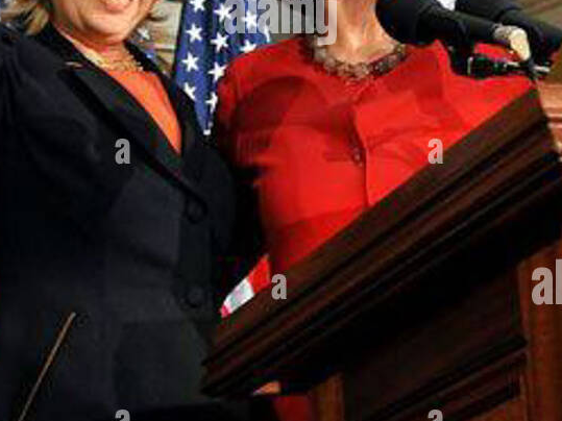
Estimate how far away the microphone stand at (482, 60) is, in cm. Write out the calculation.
Opposite edges: (449, 50), (540, 68)
Real span ≈ 7.3 cm
Span in the image = sqrt((540 - 449)^2 + (68 - 50)^2) = 93 px
Focal length ≈ 1370 px
Depth = focal length * real span / span in the image = 1370 * 7.3 / 93 = 107.5 cm
